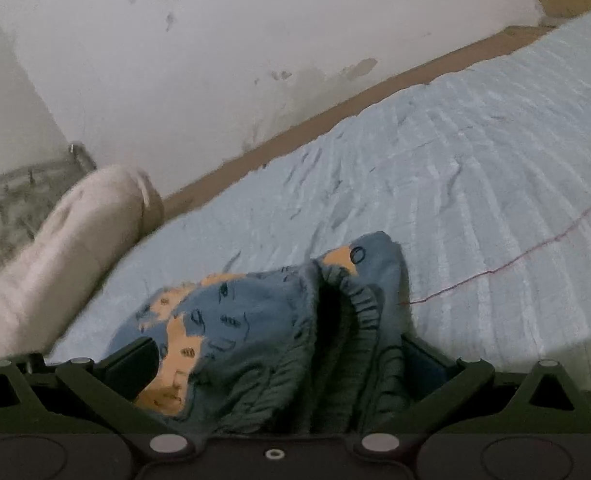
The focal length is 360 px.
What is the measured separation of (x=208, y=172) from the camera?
1.745 metres

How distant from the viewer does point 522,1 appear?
0.962m

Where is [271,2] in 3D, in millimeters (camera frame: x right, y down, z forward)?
(-86, -968, 1240)

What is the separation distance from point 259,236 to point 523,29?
3.819ft

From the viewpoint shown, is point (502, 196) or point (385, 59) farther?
point (385, 59)

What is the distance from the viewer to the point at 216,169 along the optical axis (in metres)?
1.705

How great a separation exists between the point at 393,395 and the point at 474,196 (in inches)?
5.97

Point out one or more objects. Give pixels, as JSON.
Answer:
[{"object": "pants", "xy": [271, 321]}]

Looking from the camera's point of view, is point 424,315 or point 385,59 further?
point 385,59

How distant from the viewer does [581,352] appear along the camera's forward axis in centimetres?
9.1

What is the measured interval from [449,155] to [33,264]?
791mm

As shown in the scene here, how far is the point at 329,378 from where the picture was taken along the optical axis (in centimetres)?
13.5

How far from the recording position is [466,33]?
3.664 ft

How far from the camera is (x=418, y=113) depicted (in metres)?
0.417

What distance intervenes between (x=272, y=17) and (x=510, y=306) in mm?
1491

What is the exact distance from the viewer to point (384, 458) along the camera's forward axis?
0.168ft

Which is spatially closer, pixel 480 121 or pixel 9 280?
pixel 480 121

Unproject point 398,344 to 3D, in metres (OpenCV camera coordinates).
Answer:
(0.041, 0.041, 0.133)
